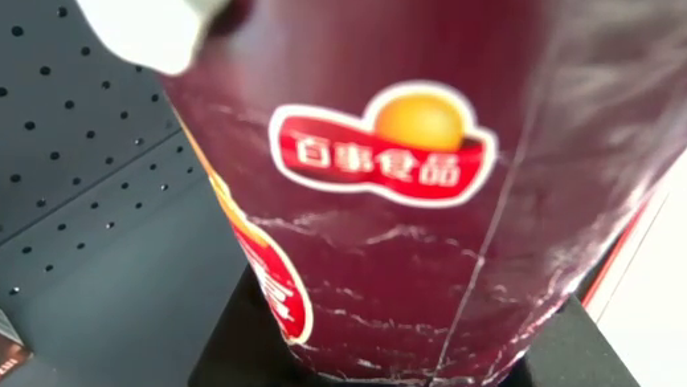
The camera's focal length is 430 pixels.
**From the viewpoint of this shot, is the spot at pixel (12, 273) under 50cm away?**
Yes

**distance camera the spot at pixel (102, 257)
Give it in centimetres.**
Around 32.9cm

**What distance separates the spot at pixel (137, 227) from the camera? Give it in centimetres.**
Around 34.6cm

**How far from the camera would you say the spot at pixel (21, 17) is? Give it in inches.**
Around 9.0in

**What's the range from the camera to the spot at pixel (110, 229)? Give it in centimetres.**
Around 33.1cm

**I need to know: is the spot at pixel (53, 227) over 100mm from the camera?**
Yes

